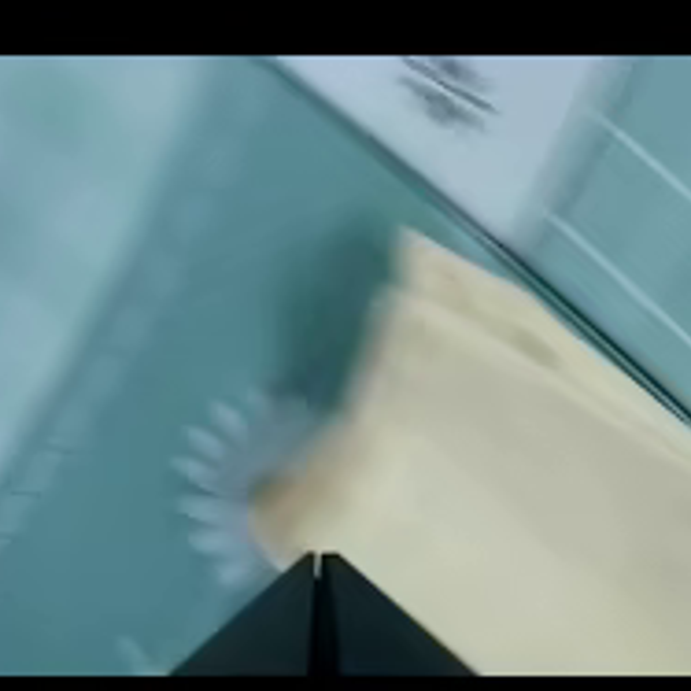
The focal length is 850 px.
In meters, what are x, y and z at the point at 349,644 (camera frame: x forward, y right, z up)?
(0.144, 0.001, -0.052)

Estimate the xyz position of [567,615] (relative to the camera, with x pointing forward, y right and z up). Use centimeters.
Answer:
(44.4, 11.7, -14.3)

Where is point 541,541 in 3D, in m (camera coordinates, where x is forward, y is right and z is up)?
(0.442, 0.103, -0.103)

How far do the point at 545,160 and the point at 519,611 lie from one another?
0.769 feet

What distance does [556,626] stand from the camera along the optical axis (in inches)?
17.49

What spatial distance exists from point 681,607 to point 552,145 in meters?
0.247

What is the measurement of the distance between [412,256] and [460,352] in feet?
0.181

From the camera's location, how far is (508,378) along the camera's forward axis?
0.437 metres

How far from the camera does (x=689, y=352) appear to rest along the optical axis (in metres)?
0.440

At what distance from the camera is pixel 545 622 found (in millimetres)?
445

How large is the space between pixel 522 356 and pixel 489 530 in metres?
0.093

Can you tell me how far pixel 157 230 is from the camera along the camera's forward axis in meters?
0.474

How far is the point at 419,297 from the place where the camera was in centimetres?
44.2

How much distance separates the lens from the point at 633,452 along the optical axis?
1.425ft

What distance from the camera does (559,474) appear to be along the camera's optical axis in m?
0.438

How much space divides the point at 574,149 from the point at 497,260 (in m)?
0.066

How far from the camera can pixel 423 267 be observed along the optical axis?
44.0 centimetres

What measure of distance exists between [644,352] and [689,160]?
9.6 centimetres
